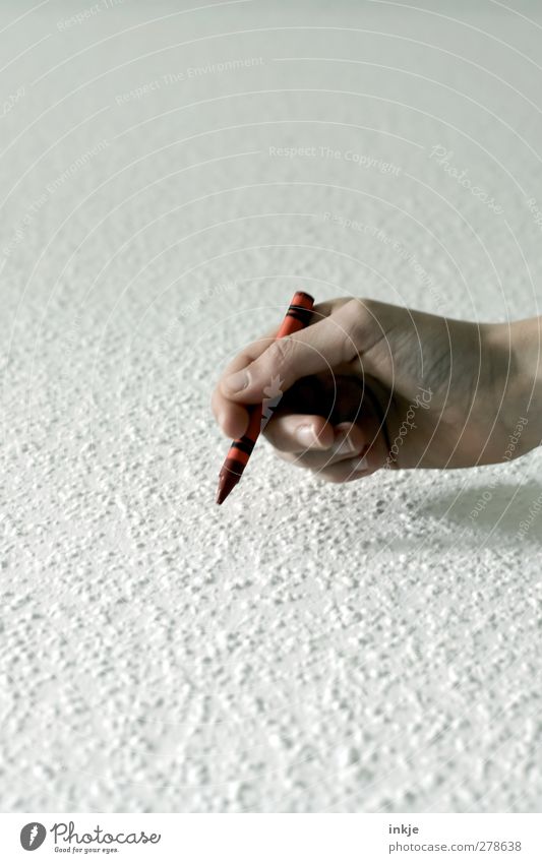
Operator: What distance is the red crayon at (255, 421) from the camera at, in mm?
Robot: Its depth is about 630 millimetres.
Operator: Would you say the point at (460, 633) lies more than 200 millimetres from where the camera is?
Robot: Yes.
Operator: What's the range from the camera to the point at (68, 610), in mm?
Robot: Somewhere near 585 millimetres.
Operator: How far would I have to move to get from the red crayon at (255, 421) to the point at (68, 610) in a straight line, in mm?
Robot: I get 106 millimetres.
